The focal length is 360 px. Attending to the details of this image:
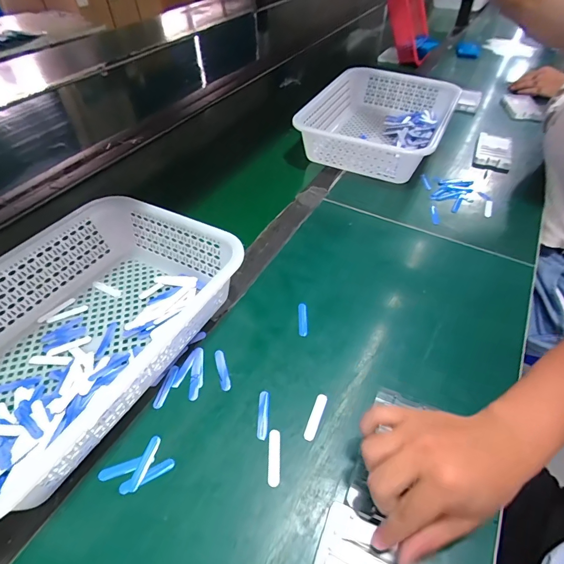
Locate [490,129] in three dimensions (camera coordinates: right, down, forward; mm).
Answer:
(608, -445, 1054)

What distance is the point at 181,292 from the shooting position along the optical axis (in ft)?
1.618

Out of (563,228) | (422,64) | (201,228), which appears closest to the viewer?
(201,228)

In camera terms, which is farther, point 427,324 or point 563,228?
point 563,228

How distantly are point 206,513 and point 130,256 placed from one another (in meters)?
0.375

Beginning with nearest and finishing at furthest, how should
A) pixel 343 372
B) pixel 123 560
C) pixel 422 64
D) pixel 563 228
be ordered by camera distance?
pixel 123 560 < pixel 343 372 < pixel 563 228 < pixel 422 64

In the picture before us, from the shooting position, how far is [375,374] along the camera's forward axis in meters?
0.415

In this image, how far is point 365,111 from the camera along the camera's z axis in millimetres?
917

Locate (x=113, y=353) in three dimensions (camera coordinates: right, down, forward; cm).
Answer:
(-20.2, 8.6, 43.4)

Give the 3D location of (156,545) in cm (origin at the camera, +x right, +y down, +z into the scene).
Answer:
(-10.7, 22.5, 30.7)

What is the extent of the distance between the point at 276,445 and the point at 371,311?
21.5cm

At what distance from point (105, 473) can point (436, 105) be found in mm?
952

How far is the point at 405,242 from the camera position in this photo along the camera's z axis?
587 millimetres

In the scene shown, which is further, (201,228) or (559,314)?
(559,314)

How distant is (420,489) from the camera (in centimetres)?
26.7

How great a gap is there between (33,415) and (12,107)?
3.070ft

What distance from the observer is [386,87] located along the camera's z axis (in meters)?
0.887

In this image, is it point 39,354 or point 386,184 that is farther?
point 386,184

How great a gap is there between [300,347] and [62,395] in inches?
10.51

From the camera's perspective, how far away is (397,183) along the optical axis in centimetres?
68.9

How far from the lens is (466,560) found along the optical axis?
0.985 ft

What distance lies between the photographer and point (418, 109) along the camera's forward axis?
0.889m

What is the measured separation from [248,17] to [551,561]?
2423 mm
